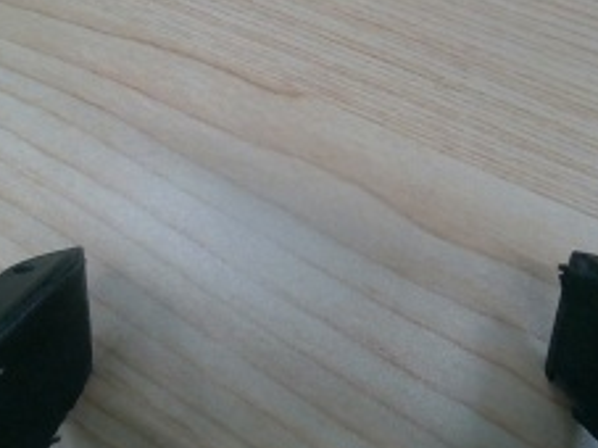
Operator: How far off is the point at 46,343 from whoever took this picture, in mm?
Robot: Around 73 mm.
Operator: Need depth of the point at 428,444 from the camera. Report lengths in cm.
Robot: Roughly 9.9 cm.
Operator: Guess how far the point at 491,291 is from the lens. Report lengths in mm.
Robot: It's 114 mm away.
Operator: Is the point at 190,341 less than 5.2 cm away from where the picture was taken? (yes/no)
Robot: No
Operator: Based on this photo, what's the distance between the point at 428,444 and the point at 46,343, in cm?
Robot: That's roughly 6.5 cm.
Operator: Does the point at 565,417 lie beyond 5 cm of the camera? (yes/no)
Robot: Yes
